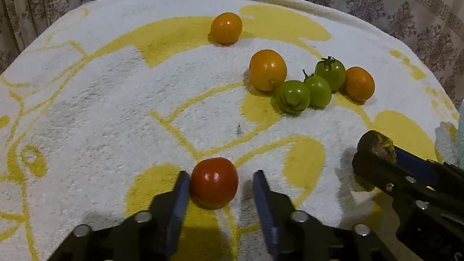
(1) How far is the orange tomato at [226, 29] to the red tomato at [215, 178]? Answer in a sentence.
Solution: The actual distance between the orange tomato at [226, 29] and the red tomato at [215, 178] is close to 17.2 centimeters.
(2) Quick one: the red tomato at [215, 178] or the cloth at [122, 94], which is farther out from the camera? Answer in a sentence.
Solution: Between the cloth at [122, 94] and the red tomato at [215, 178], the one lying at greater depth is the cloth.
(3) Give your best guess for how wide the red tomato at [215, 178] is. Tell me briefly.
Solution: The red tomato at [215, 178] is roughly 2.7 centimeters across.
